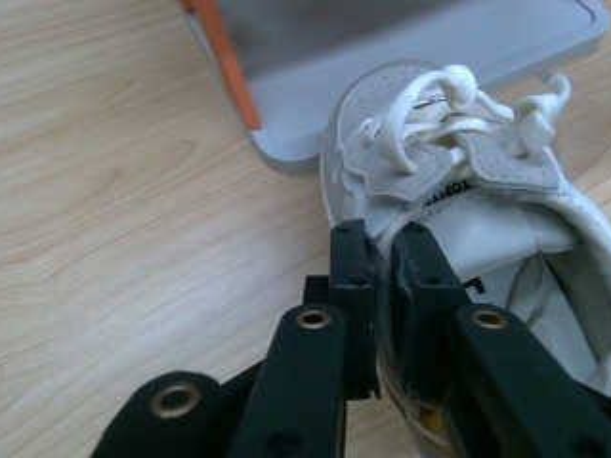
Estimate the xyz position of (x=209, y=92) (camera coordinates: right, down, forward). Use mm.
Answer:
(-58, -83, 256)

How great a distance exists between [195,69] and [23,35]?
0.406 feet

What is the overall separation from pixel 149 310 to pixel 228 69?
0.402 ft

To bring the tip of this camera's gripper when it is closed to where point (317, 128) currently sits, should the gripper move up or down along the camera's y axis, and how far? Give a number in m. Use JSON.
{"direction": "up", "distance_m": 0.063}

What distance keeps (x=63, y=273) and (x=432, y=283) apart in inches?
7.56

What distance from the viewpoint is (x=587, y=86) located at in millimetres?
240

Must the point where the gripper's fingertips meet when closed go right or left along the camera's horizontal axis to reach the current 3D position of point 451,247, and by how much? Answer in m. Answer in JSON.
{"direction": "right", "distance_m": 0.019}

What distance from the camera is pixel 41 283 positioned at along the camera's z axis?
0.207 meters

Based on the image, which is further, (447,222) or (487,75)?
(487,75)

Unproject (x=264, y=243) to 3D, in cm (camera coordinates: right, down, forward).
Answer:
(-2.0, 0.7, 20.8)

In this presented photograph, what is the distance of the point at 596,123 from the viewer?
227 mm

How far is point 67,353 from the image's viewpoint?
0.627ft

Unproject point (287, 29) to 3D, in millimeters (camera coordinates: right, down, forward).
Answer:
(-11, -128, 266)

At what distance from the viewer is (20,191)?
232 millimetres

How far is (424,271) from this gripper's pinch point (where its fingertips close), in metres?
0.032

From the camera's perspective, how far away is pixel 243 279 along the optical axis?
0.658 ft

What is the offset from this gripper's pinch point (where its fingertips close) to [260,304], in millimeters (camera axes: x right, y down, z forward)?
(-39, 27, 82)

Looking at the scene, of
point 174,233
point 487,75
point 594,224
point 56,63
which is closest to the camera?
point 594,224

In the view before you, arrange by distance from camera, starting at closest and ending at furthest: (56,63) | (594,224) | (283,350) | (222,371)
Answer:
(283,350)
(594,224)
(222,371)
(56,63)

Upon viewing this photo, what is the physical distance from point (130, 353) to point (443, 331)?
157 mm

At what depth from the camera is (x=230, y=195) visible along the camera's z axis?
0.729 ft

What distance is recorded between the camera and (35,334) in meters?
0.196

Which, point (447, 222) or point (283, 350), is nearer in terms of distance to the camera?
point (283, 350)

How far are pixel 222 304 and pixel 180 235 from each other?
44mm

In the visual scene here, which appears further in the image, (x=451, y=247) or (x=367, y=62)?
(x=367, y=62)

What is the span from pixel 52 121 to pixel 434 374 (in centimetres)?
26.3

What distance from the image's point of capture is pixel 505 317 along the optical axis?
0.225 feet
